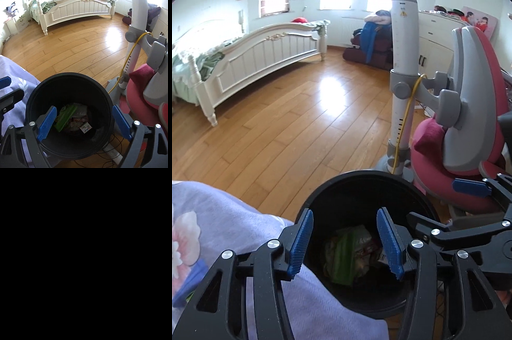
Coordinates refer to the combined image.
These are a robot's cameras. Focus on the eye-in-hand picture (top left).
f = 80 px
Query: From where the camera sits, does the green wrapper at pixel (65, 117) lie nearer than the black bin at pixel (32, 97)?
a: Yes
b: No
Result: b: No
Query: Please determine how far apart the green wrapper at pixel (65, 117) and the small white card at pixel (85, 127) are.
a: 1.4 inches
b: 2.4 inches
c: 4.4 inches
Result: c: 4.4 inches
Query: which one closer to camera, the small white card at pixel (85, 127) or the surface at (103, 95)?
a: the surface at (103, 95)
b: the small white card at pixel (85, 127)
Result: a: the surface at (103, 95)
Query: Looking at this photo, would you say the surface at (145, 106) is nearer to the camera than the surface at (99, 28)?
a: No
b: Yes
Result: b: Yes
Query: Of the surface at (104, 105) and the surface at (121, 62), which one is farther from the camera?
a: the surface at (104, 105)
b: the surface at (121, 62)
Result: b: the surface at (121, 62)
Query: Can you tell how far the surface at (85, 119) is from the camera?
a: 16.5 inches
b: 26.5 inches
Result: a: 16.5 inches
